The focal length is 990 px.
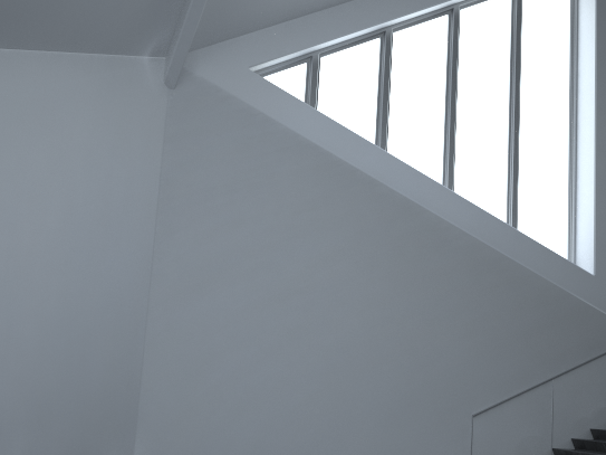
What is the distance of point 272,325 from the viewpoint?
14.3m

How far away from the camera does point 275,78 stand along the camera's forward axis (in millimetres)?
15491

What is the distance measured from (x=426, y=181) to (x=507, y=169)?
2.08 metres

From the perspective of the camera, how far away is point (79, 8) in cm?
1169

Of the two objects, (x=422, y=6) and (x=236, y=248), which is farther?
(x=422, y=6)

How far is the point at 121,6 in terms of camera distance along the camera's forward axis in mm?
12297

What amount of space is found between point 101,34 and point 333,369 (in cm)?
581

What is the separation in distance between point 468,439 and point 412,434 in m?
0.99

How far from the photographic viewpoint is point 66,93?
1202cm

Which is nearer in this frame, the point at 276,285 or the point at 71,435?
the point at 71,435

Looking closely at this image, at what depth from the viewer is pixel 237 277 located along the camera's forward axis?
14.1 m

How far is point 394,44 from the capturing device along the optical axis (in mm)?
16446

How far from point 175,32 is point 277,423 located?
5.65 m

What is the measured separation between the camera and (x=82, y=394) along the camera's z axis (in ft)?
40.2

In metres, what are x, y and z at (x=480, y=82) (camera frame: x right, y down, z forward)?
(3.07, -2.51, 17.05)

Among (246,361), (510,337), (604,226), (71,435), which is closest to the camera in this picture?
(71,435)

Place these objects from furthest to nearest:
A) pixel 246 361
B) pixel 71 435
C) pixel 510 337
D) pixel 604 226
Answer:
pixel 604 226 > pixel 510 337 > pixel 246 361 > pixel 71 435

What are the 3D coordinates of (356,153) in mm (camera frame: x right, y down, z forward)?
(824, -1134, 15185)

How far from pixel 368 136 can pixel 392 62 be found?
4.58 ft

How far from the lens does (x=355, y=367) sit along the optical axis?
14.7 metres

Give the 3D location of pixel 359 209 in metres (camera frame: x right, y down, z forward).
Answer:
(0.87, -0.27, 15.08)

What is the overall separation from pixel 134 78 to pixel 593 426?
9.24 metres

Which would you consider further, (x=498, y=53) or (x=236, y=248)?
(x=498, y=53)
